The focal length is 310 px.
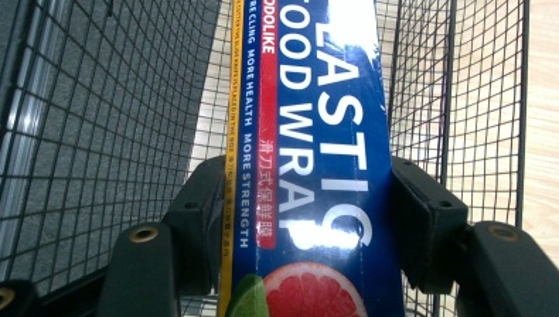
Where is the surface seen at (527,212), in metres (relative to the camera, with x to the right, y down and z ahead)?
(0.265, 0.058, 0.330)

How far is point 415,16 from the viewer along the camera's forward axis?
0.344 metres

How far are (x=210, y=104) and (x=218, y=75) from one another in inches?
1.26

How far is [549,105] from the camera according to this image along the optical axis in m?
0.344

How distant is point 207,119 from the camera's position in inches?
12.58

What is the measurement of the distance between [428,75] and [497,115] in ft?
0.287

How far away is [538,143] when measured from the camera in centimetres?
33.8

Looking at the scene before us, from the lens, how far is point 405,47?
0.340 metres

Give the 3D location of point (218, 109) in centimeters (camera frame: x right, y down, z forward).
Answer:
(-6.4, -5.1, 32.1)

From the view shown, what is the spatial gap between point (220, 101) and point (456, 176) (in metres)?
0.256

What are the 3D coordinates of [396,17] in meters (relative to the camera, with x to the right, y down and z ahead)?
(0.131, -0.158, 0.344)

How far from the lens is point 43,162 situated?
798 millimetres

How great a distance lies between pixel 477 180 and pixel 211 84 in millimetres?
302

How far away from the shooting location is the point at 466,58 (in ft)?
1.124

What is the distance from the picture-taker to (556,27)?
354mm

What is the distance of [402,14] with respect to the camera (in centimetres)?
34.4

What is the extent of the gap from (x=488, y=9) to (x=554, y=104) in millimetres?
128

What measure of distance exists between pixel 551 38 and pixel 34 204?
42.49 inches
